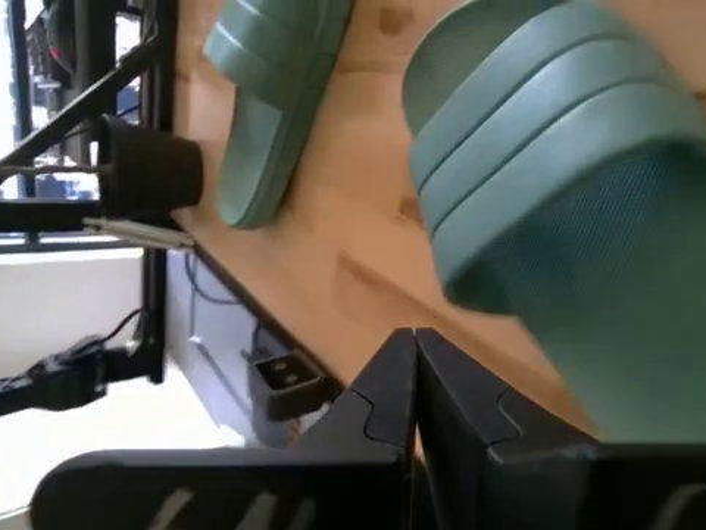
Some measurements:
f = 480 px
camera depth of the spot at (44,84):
1.036 metres
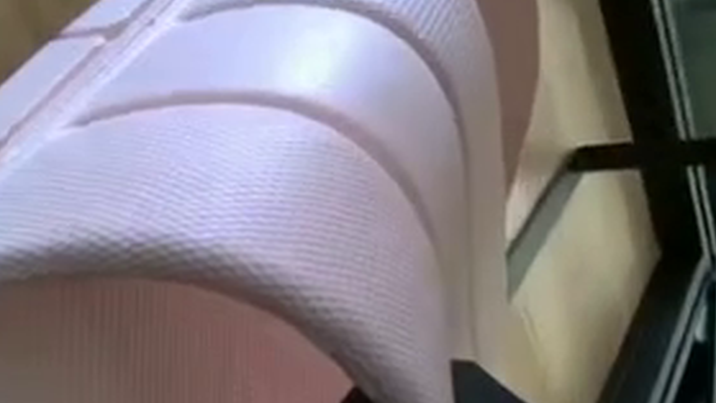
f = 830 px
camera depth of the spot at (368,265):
0.081 metres
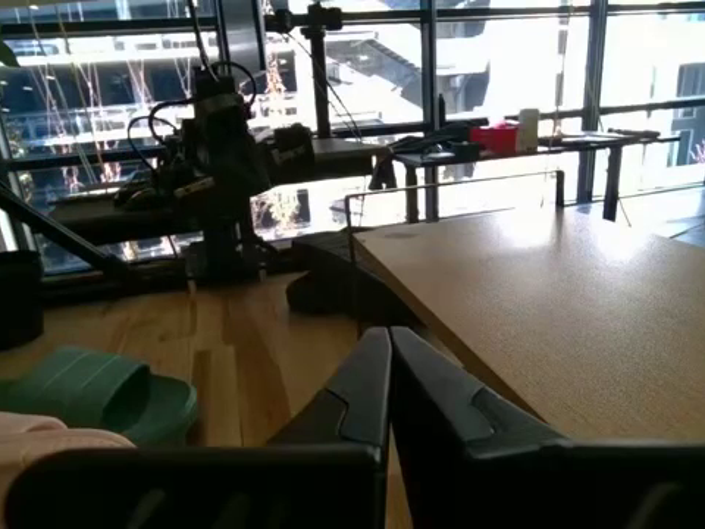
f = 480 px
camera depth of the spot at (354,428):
0.062 metres
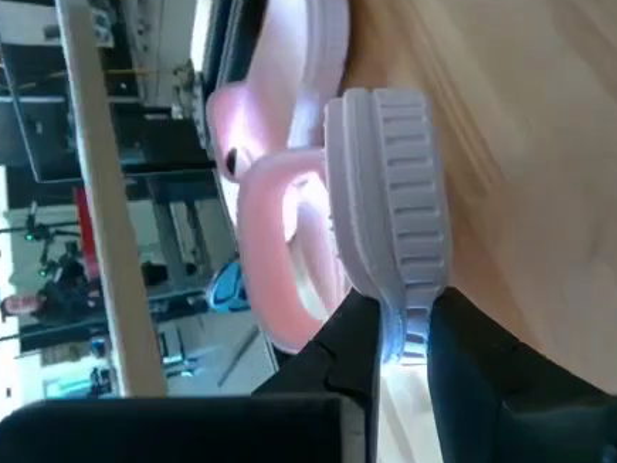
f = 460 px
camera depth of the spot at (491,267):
0.190 metres
